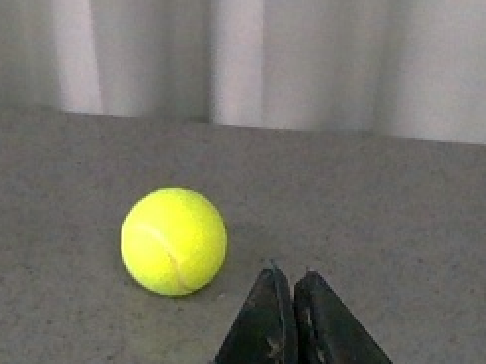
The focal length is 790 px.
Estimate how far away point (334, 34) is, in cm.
67.7
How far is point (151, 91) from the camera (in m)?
0.74
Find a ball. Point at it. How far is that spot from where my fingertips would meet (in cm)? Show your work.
Where the fingertips would meet: pixel (269, 293), depth ≈ 10.0 cm
Ball: pixel (174, 240), depth ≈ 48.8 cm
Forward = object depth - fingertip depth = 48.8 - 10.0 = 38.8 cm
Right of the fingertips ≈ -2.9 cm
Down from the fingertips ≈ 5.4 cm
Straight-line distance = √(forward² + right² + down²) = √(38.8² + (-2.9)² + 5.4²) = 39.3 cm
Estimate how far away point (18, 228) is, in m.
0.58
